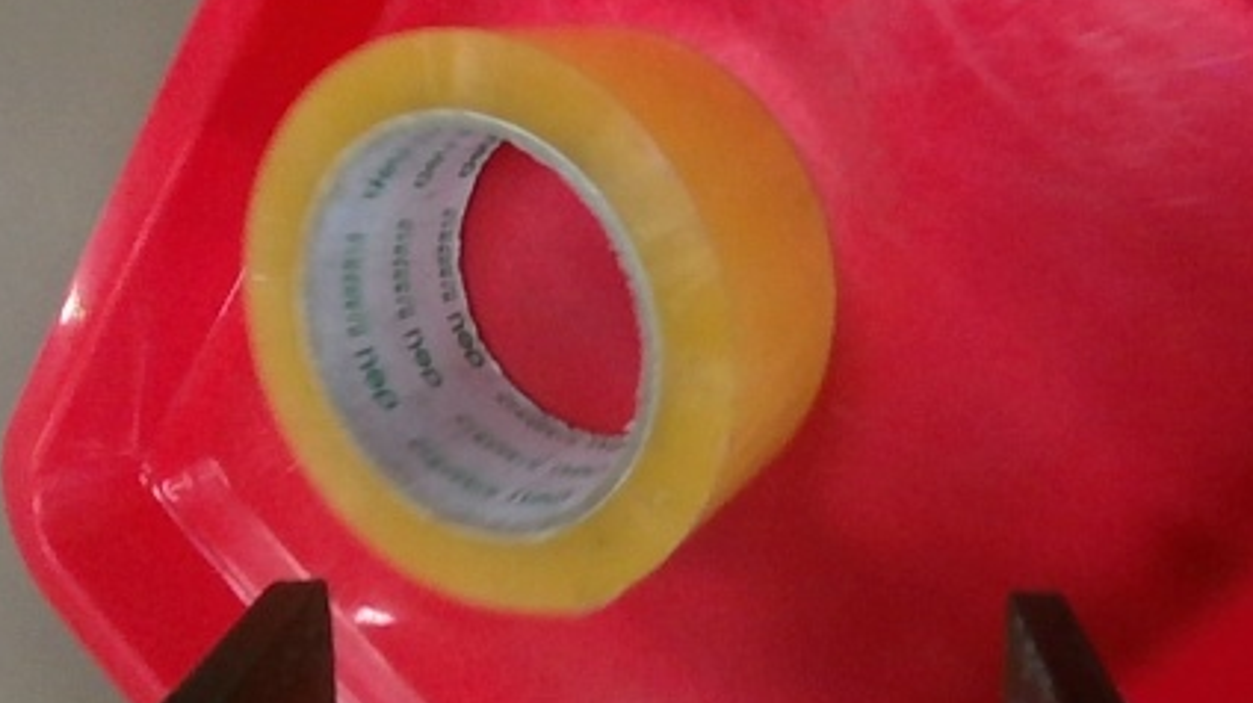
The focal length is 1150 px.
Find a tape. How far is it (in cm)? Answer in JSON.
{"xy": [506, 506], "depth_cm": 23.6}
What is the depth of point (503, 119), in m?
0.202
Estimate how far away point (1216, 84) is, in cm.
20.2
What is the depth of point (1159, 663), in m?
0.218
